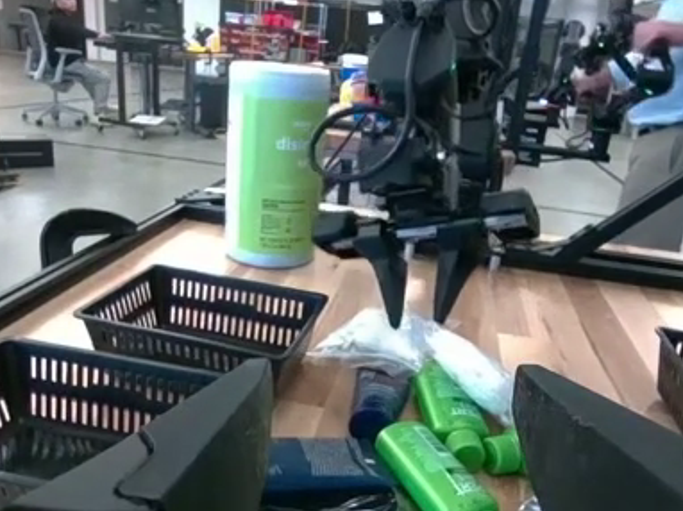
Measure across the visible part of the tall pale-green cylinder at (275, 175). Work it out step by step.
Actual size ≈ 21.7 cm
Edges: (272, 267), (280, 64)
Apparent size = √((280 − 272)² + (267 − 64)²) = 203 px
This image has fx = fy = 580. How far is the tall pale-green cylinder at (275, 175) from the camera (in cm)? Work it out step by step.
Distance = focal length × actual size / apparent size = 580 × 21.7 / 203 = 62.0 cm
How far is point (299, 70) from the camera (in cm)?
60.7
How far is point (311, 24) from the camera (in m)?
4.206
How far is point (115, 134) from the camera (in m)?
5.229
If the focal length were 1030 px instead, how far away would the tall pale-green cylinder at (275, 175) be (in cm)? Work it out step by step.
Distance = focal length × actual size / apparent size = 1030 × 21.7 / 203 = 110.1 cm
